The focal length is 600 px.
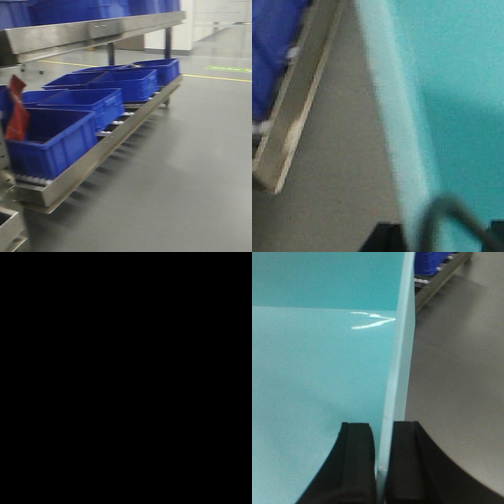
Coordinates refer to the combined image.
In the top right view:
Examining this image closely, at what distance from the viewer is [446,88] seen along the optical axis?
0.214 metres

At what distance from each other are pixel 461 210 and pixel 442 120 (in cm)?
3.5

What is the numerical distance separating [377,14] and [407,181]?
0.109ft

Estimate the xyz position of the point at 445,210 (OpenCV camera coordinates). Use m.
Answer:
(0.019, 0.024, 0.173)

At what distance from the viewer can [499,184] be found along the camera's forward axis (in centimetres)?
20.4

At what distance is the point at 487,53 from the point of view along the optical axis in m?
0.210

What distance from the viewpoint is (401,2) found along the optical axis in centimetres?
22.0

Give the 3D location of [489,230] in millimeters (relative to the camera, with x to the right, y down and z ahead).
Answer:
(19, 18, 105)

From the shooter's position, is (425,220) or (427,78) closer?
(425,220)

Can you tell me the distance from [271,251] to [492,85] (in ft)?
3.134

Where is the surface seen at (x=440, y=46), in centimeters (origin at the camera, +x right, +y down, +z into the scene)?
(2.2, -2.9, 21.6)

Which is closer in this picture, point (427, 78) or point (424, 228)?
point (424, 228)

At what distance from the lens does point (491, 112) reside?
0.208 m

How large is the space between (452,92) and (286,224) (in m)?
0.932

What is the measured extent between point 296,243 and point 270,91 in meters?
0.293

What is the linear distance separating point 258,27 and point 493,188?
74.3 cm

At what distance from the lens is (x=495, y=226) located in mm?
107

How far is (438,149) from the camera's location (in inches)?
8.33

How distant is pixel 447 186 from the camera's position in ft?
0.690

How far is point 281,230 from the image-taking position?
1105mm
